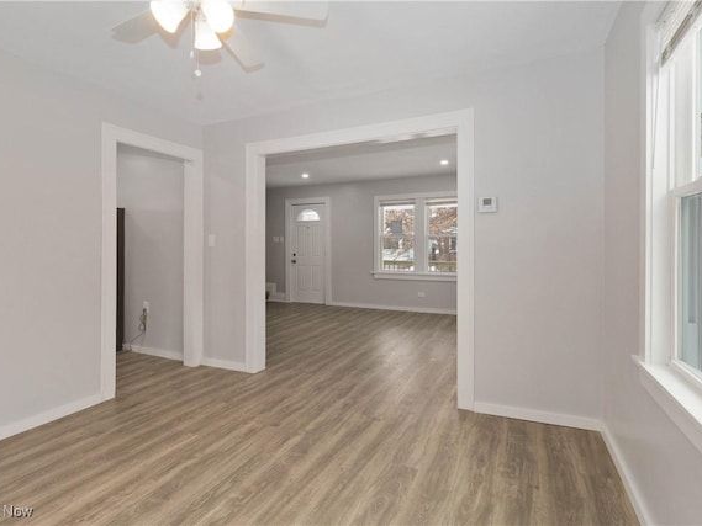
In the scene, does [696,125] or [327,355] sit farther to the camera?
[327,355]

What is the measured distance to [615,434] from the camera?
6.50ft

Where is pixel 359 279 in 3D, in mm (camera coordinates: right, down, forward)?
(183, 322, 7381)

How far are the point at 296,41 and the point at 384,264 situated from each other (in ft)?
17.3

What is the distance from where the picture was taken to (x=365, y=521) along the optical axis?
1546mm

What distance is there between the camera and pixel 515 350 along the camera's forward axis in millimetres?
2485

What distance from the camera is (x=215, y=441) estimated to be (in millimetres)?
2225

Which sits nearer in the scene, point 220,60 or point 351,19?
point 351,19

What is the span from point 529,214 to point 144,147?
10.2 feet

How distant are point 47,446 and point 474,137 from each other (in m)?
3.34

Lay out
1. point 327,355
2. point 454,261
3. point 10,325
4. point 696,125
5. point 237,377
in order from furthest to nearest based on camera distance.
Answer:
point 454,261
point 327,355
point 237,377
point 10,325
point 696,125

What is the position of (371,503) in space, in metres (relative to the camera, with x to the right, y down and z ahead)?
(0.10, 1.09, 1.66)

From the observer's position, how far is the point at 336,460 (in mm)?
2018

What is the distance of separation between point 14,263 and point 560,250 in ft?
11.4

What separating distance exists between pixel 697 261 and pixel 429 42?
1.82 m

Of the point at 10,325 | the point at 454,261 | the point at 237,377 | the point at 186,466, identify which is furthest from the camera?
the point at 454,261

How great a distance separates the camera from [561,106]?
2344 mm

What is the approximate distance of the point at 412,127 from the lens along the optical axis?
276 centimetres

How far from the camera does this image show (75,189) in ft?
8.81

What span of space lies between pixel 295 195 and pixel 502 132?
5958 mm

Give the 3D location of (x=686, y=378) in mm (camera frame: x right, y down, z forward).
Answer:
(1198, 413, 1279)

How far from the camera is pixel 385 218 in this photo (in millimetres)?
7248
